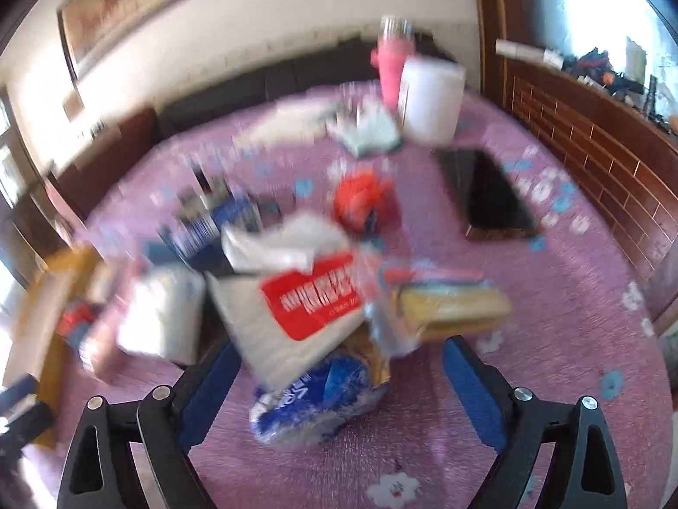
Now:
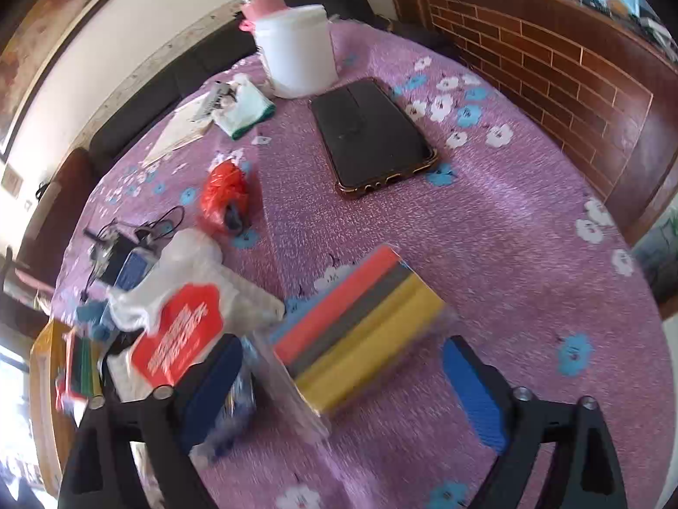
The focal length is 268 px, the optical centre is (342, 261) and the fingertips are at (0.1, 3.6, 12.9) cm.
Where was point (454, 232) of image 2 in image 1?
[544, 284]
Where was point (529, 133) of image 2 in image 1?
[599, 227]
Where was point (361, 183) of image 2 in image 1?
[484, 232]
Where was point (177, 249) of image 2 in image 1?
[309, 226]
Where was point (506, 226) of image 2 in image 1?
[578, 288]
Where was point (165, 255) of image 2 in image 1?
[294, 227]
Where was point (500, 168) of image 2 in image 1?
[578, 248]
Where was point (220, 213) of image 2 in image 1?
[364, 213]
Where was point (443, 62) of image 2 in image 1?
[547, 153]
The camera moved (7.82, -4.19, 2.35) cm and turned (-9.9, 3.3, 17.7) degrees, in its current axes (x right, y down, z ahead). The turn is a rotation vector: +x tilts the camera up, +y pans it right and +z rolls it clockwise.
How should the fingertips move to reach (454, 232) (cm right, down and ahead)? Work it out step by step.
In image 1: (544, 284)
Lens distortion: too large to triangulate
Depth by eye: about 15.0 cm
Right of the camera: about 6.8 cm
Down from the camera: about -1.8 cm
From the fingertips = (right, down, depth) - fingertips = (6.8, -1.8, 15.0) - (0.1, 3.6, 12.9) = (6.7, -5.4, 2.1) cm
Between the fingers? no
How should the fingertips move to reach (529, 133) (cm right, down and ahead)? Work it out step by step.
In image 1: (599, 227)
Lens distortion: too large to triangulate
Depth by eye: about 13.9 cm
Right of the camera: about 13.3 cm
Down from the camera: about -9.1 cm
From the fingertips = (right, down, depth) - fingertips = (13.3, -9.1, 13.9) - (0.1, 3.6, 12.9) = (13.2, -12.7, 1.0) cm
Between the fingers? no
